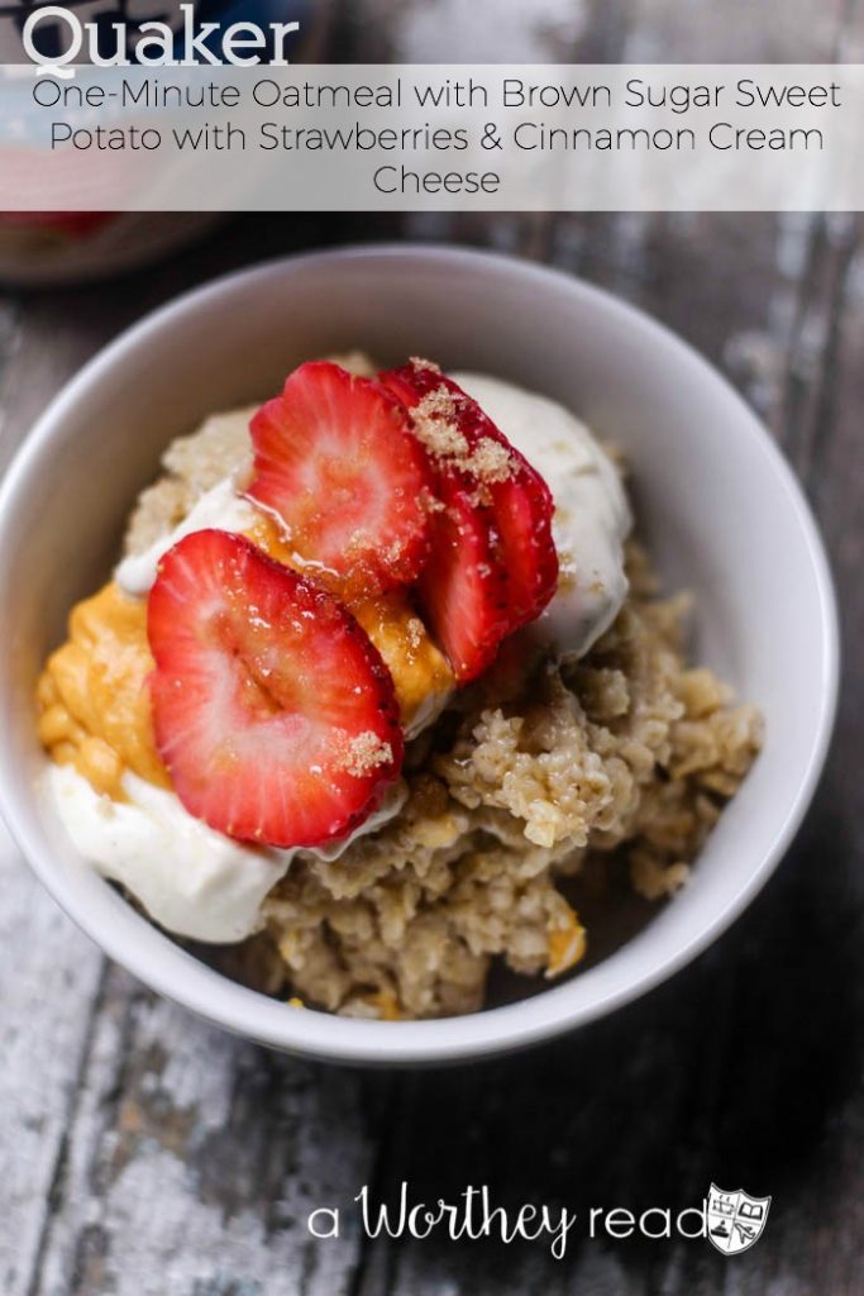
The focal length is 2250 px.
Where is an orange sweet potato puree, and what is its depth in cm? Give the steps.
Position in the image: (122, 666)
Endpoints: (37, 701), (425, 635)
Span in pixels = sqrt((425 - 37)**2 + (701 - 635)**2) = 394 px
Real span ~ 5.6 cm
Distance from the camera = focal length * real span / span in pixels = 2250 * 5.6 / 394 = 32.0 cm
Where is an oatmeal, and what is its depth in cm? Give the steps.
Position in the image: (385, 695)
Endpoints: (43, 710), (748, 705)
Span in pixels = sqrt((748 - 43)**2 + (710 - 705)**2) = 705 px
Real span ~ 9.8 cm
Distance from the camera = focal length * real span / span in pixels = 2250 * 9.8 / 705 = 31.3 cm
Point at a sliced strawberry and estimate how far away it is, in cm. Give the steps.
Position in the image: (267, 696)
Endpoints: (184, 538), (337, 835)
Span in pixels = sqrt((337 - 184)**2 + (835 - 538)**2) = 334 px
Real span ~ 4.5 cm
Distance from the camera = focal length * real span / span in pixels = 2250 * 4.5 / 334 = 30.3 cm
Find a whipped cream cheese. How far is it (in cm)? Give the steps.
Position in the image: (239, 871)
Endpoints: (115, 878), (605, 454)
Span in pixels = sqrt((605 - 115)**2 + (878 - 454)**2) = 648 px
Real span ~ 9.1 cm
Distance from the camera = focal length * real span / span in pixels = 2250 * 9.1 / 648 = 31.6 cm
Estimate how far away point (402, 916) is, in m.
0.321
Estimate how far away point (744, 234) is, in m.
0.395
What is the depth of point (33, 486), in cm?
33.1
